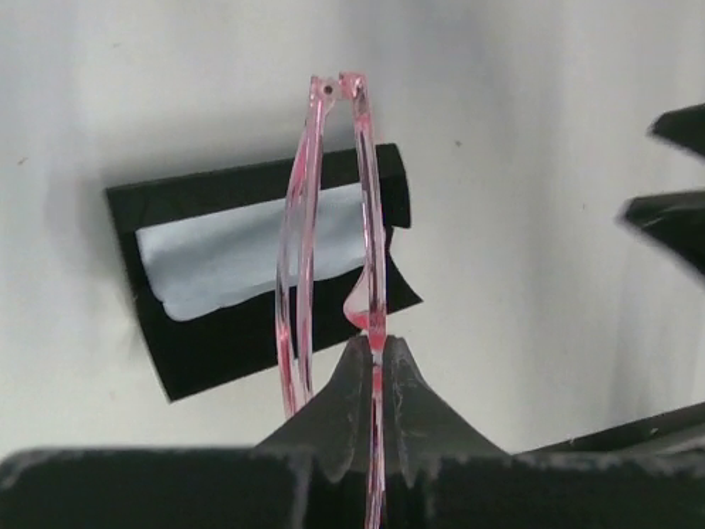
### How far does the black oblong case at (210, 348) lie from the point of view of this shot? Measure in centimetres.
Approximately 29.3 cm.

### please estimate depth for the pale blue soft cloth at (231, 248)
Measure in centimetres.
Maybe 31.3 cm.

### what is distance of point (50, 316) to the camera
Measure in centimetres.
It's 27.6 cm away.

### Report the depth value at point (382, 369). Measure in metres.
Depth: 0.118 m.

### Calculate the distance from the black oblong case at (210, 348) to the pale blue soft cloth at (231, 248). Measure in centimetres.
Straight line: 5.7 cm.

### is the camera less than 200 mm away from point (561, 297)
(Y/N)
N.

